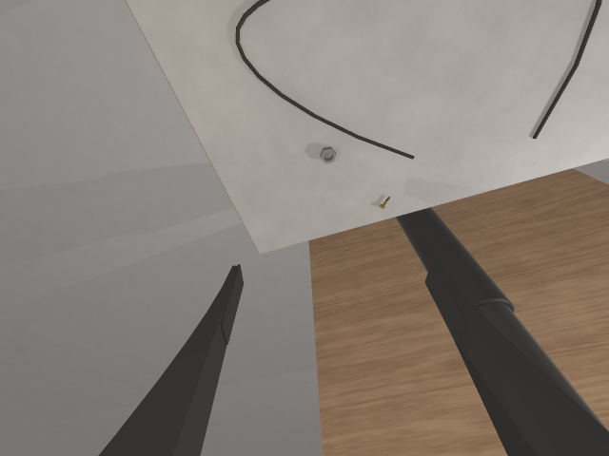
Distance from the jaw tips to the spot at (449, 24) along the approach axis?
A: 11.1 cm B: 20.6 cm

B

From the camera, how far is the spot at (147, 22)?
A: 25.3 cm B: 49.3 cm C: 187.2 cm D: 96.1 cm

A

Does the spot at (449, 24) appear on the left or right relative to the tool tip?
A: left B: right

B

